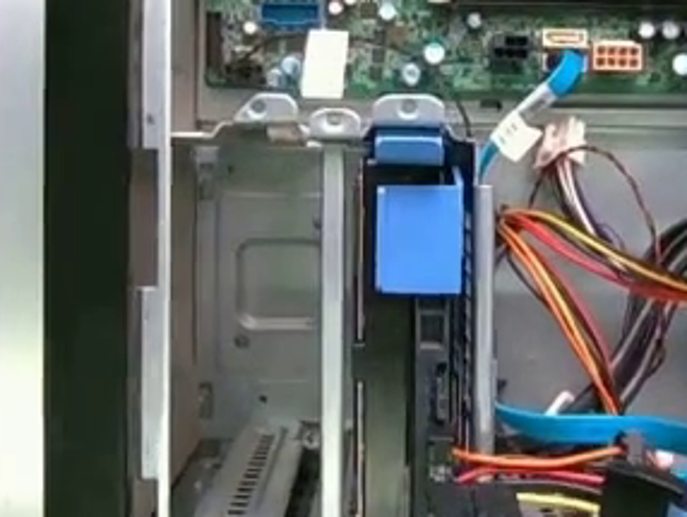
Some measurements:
Question: How far off is point (13, 66) from whoever took this picture? Tell me briefly.
Answer: Maybe 39.0 cm.

Question: How far off is the disk located at (426, 402) from whoever took this picture? Tell me briefly.
Answer: Maybe 24.1 cm.

Question: How far off is point (253, 361) from whoever took this picture? Tell me briefly.
Answer: Maybe 39.5 cm.

Question: How far off is point (392, 128) from whoever took this picture? Tell me briefly.
Answer: Maybe 22.9 cm.

Question: How far off is point (409, 15) from whoever took this picture? Tell me briefly.
Answer: Maybe 36.3 cm.

Question: How far off is point (147, 458) from whoever took this picture? Tell me briefly.
Answer: Maybe 23.1 cm.

